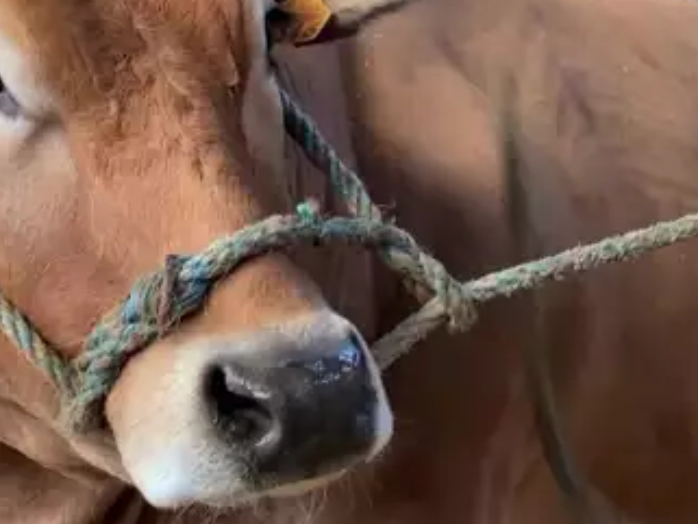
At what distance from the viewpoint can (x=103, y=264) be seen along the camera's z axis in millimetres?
1458

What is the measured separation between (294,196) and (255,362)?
0.48 m

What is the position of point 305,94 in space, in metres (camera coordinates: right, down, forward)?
(-0.05, -0.19, 1.85)

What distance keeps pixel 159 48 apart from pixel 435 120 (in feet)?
1.96

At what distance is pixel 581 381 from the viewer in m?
2.02

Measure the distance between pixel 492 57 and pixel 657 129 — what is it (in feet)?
0.97

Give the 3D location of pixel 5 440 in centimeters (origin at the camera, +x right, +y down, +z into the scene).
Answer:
(-36, 19, 170)

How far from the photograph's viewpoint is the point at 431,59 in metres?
2.05

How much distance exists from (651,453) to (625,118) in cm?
48

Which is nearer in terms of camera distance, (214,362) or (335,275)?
(214,362)

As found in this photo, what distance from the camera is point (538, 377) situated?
194cm

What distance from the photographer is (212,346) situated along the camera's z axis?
1.33m

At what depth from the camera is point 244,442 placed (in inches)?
51.7

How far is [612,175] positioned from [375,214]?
2.07 feet

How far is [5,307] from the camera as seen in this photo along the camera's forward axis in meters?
1.51

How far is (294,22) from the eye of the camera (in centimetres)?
177

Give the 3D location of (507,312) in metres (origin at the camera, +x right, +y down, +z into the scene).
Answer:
(0.19, 0.06, 1.89)

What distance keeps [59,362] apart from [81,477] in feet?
0.83

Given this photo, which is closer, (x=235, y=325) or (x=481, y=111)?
(x=235, y=325)

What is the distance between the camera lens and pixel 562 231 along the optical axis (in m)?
2.02
